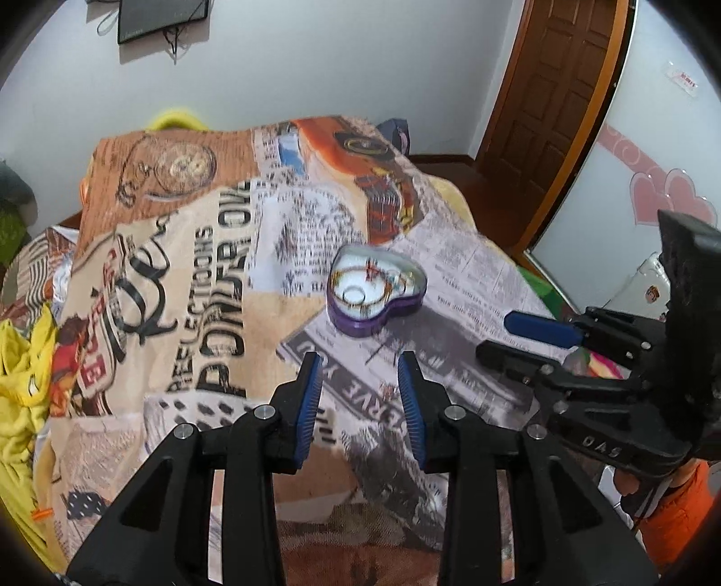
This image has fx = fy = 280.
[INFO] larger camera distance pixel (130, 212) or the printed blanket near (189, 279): pixel (130, 212)
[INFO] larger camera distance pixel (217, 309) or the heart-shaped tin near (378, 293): heart-shaped tin near (378, 293)
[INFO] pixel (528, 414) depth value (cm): 19.6
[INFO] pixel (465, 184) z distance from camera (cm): 176.2
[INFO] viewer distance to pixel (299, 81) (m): 1.021
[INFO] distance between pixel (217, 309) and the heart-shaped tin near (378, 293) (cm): 14.9
